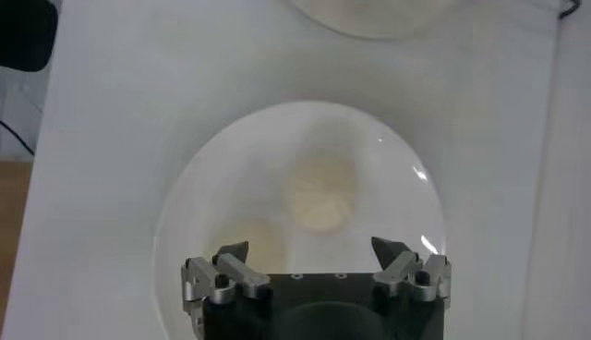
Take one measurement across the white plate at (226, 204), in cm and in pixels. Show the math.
Real span ≈ 28.5 cm
Edge pixels: (155, 248), (417, 158)
Span in the image = √((417 − 155)² + (248 − 158)²) = 277 px
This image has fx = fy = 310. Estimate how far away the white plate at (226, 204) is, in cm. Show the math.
Distance from the camera = focal length × real span / span in the image = 310 × 28.5 / 277 = 31.9 cm
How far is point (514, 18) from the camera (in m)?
0.41
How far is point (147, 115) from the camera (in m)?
0.29
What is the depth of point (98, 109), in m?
0.28
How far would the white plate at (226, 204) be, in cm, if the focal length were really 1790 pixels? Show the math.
Distance from the camera = focal length × real span / span in the image = 1790 × 28.5 / 277 = 184.2 cm
